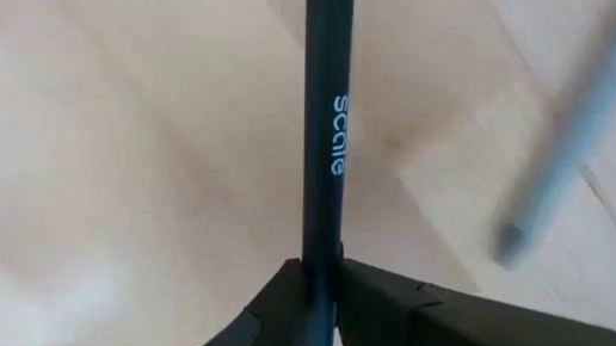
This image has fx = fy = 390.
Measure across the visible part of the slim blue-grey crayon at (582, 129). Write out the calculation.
Actual size: about 1.2 cm
Edge pixels: (566, 120), (599, 139)
Apparent size = sqrt((599 - 566)^2 + (139 - 120)^2) = 38 px
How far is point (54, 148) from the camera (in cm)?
13.2
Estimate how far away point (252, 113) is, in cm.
12.2
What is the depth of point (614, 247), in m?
0.126
